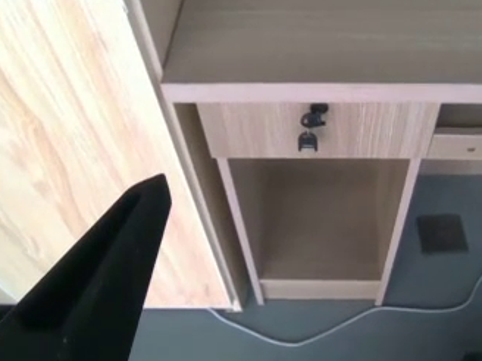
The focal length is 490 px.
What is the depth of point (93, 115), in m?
0.589
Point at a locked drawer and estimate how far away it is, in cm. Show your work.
Pixel: (285, 131)
Opposite edges: (204, 130), (432, 130)
Size in the image = 432 − 204 = 228 px
Physical size ≈ 29.7 cm
Depth = focal length × physical size / size in the image = 490 × 29.7 / 228 = 63.8 cm
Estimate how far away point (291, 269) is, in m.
1.074
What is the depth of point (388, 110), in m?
0.599
